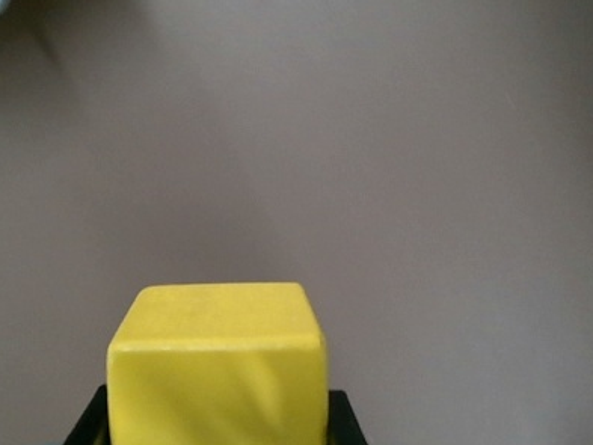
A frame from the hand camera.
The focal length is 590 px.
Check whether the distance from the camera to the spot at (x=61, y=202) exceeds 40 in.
nope
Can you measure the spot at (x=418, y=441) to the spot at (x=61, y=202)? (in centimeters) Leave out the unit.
39.8
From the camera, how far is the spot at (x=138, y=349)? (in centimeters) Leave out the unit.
12.9
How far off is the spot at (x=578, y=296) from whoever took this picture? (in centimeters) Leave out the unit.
54.2
